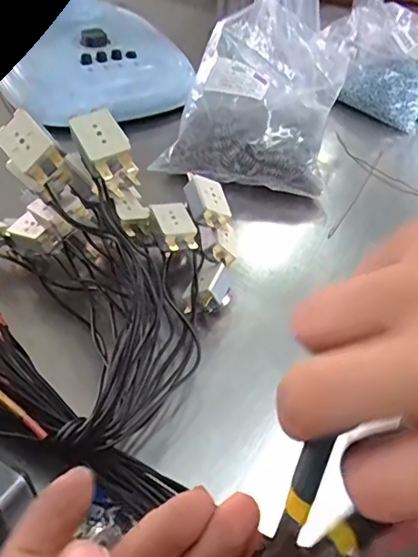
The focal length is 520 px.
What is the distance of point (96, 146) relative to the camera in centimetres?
32.4

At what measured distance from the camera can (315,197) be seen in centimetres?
50.9

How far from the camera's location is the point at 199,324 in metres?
0.418

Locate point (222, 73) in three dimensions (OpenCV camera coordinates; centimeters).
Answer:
(1.4, -21.5, 54.2)

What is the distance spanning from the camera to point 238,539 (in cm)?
15.4

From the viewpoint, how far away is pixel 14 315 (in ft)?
1.528

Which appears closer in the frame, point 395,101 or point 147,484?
point 147,484

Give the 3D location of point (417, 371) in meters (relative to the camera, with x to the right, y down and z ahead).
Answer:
(0.055, 0.025, 0.136)

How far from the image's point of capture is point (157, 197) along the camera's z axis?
570 millimetres

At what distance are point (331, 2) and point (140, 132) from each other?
50.1 centimetres

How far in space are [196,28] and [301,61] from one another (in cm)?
54.7

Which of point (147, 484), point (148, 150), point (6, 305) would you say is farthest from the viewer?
point (148, 150)

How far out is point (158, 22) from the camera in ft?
3.641

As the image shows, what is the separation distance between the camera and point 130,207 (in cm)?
40.7

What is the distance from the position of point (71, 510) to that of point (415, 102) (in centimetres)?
61.6

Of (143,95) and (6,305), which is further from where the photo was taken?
(143,95)

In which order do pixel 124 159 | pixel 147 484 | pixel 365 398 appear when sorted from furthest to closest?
1. pixel 124 159
2. pixel 147 484
3. pixel 365 398

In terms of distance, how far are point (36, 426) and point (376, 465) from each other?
0.699ft

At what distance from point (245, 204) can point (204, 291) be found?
0.182 metres

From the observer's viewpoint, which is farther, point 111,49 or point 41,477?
point 111,49

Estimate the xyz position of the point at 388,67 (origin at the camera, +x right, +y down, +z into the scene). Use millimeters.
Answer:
(223, -262, 634)

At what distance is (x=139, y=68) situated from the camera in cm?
61.3
